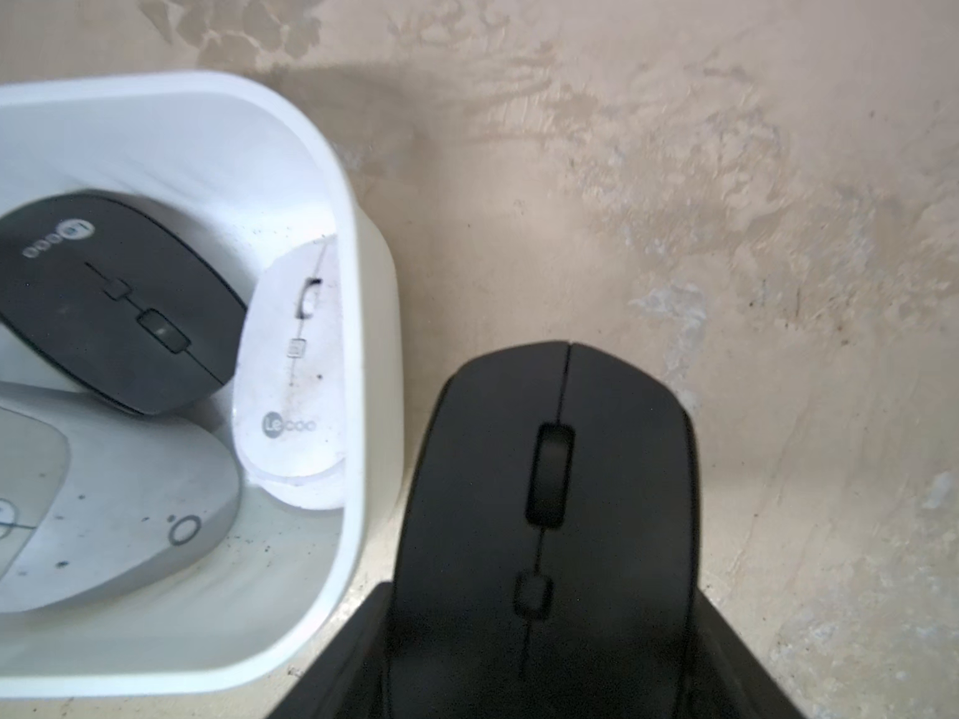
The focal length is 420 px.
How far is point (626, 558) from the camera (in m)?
0.083
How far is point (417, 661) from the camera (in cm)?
8.1
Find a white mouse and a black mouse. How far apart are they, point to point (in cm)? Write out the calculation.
White mouse: at (287, 403), depth: about 15.5 cm
Black mouse: at (88, 278), depth: about 15.2 cm
Gap across the image: about 8.2 cm
Depth gap = 15.5 - 15.2 = 0.3 cm
Straight-line distance = sqrt(gap across the image^2 + depth gap^2) = sqrt(8.2^2 + 0.3^2) = 8.2 cm
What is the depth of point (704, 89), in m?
0.183
